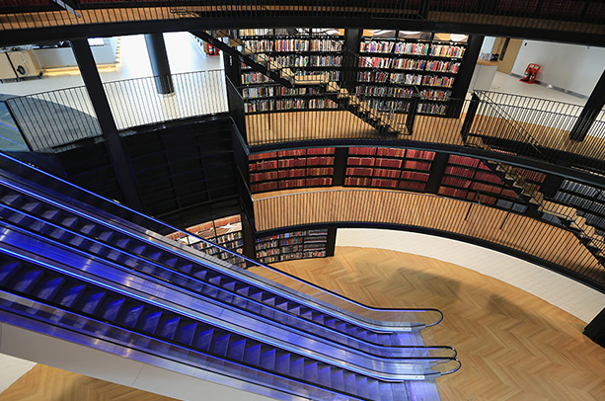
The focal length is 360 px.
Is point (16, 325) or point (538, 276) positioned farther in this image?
point (538, 276)

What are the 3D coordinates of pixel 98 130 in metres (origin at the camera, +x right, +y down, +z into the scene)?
(-4.08, -1.38, 7.26)

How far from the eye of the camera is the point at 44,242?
4.93 meters

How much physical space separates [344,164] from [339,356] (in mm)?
5020

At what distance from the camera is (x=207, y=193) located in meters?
9.31

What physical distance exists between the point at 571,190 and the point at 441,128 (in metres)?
3.37

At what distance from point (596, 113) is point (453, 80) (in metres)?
2.99

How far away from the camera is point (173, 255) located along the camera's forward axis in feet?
22.3

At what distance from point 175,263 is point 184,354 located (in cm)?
209

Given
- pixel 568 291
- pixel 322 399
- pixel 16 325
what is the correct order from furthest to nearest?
1. pixel 568 291
2. pixel 322 399
3. pixel 16 325

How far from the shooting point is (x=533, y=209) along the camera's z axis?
8.90 metres

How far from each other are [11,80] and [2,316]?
7943 millimetres

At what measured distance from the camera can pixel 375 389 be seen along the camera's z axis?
6.87 meters

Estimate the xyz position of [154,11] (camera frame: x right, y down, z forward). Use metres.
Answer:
(-2.56, -3.26, 6.35)

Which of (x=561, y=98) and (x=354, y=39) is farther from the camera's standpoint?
(x=561, y=98)

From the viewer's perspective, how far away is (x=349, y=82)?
8.78 metres

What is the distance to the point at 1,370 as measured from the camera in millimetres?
6680

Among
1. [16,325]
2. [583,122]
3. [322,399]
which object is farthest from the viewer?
[583,122]

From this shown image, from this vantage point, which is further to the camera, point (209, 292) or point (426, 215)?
point (426, 215)

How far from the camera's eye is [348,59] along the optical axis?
8508 mm

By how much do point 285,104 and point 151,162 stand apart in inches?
137

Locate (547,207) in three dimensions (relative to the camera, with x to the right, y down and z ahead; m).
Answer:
(5.61, 0.18, 8.13)

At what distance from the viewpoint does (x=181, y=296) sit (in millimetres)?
5804
